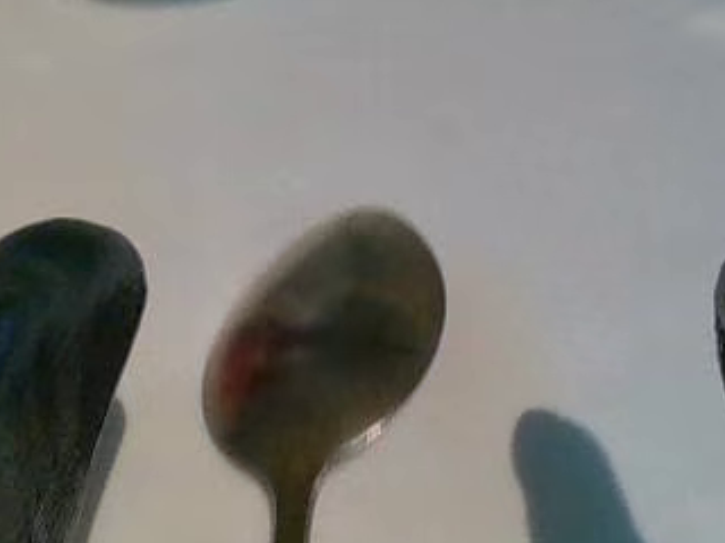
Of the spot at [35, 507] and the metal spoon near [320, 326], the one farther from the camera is the metal spoon near [320, 326].
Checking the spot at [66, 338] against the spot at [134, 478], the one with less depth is the spot at [66, 338].
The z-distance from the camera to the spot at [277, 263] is 18.4 cm.
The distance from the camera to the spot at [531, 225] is 19.7 cm.
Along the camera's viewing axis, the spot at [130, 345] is 10.2 cm out.
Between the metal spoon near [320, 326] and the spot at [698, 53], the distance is 16.0 cm.
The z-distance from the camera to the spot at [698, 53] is 26.4 cm.
